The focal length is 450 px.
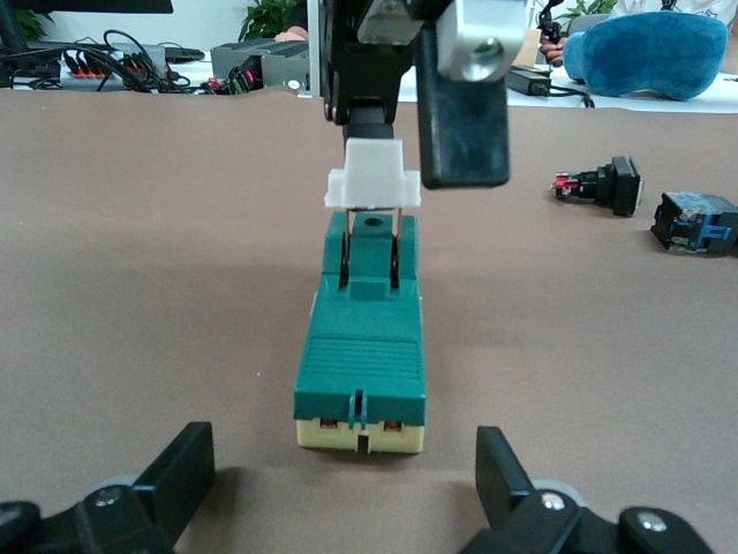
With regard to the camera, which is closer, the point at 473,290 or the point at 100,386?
the point at 100,386

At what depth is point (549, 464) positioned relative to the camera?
6.12 inches

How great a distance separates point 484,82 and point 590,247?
0.681ft

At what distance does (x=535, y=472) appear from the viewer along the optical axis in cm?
15.2

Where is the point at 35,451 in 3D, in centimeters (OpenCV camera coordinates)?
(-11.6, 5.8, 15.3)

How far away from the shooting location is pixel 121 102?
622 mm

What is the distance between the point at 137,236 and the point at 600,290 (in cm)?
28.6

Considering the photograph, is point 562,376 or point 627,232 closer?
point 562,376

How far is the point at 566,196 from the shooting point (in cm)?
36.3

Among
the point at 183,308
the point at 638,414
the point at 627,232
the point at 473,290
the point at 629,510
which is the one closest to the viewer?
the point at 629,510

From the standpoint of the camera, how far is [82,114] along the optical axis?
0.551 meters

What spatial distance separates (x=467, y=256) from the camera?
0.280 metres

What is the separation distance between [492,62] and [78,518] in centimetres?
15.0

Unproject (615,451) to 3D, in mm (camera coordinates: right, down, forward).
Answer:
(88, 62, 161)

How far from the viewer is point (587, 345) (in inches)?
8.32

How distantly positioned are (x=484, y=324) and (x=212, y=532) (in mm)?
148

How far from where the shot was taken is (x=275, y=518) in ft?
0.446

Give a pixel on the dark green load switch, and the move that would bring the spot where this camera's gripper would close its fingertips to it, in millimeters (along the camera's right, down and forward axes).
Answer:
[360, 346], offset (6, -39, -4)
